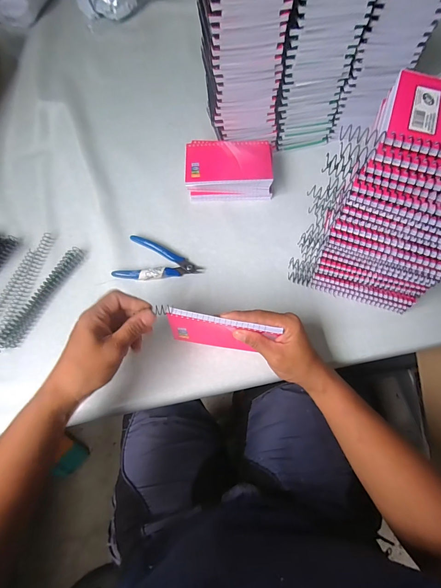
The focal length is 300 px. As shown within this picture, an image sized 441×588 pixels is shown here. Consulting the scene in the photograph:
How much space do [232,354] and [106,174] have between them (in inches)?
14.69

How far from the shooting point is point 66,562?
952 mm

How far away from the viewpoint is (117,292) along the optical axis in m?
0.33

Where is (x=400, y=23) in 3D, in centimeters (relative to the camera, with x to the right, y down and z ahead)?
(22.7, -34.1, 38.1)

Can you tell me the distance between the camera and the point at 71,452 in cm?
104.8

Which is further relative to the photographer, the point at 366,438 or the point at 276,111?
the point at 276,111

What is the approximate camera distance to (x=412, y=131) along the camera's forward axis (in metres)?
0.23

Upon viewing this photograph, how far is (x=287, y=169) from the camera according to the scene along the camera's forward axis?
1.676ft

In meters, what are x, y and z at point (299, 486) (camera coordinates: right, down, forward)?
(0.113, 0.275, 0.432)

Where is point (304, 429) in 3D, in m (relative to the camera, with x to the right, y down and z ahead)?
(0.132, 0.213, 0.477)

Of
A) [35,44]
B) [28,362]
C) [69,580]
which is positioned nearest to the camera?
[28,362]

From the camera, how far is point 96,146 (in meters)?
0.54

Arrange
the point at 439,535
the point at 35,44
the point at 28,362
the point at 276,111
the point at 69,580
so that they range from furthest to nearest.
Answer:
the point at 69,580 > the point at 35,44 > the point at 276,111 > the point at 28,362 > the point at 439,535

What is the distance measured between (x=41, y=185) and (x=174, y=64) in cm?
37.6

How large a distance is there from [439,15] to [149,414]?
704 millimetres

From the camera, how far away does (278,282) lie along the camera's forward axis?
43.3cm

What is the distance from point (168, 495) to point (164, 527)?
39mm

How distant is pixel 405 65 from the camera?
0.43m

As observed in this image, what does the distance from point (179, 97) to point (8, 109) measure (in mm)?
322

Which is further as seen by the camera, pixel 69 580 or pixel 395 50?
pixel 69 580

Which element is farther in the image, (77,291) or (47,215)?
(47,215)

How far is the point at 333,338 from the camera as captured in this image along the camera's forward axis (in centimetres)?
40.3

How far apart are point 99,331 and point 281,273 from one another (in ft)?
0.85
